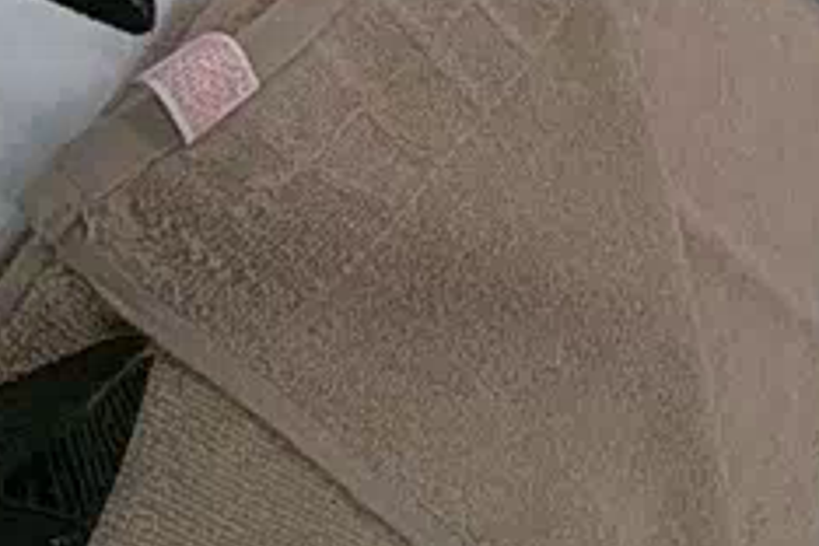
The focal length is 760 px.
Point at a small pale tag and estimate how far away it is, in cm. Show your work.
Pixel: (204, 78)
Opposite edges: (168, 106), (244, 49)
Apparent span = √((244 − 168)² + (106 − 49)²) = 95 px
Physical span ≈ 2.8 cm
Depth = focal length × physical span / apparent span = 760 × 2.8 / 95 = 22.4 cm
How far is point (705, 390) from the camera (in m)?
0.296
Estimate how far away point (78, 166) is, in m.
0.199
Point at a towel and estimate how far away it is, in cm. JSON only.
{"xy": [484, 267], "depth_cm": 25.5}
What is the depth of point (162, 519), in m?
0.193
